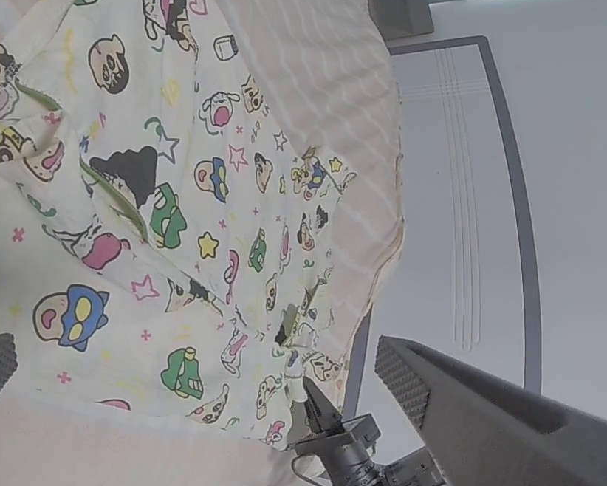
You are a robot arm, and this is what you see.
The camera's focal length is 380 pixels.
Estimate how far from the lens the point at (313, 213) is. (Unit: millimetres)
It's roughly 590 millimetres from the lens.

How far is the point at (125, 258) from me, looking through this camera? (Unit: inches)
It's about 8.0 inches away.

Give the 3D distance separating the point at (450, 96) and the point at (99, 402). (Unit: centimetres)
Best guess: 139.9 centimetres.

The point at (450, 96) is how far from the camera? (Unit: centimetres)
Close to 129.7 centimetres.

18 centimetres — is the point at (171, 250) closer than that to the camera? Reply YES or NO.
NO

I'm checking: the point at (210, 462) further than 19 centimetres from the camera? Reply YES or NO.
YES

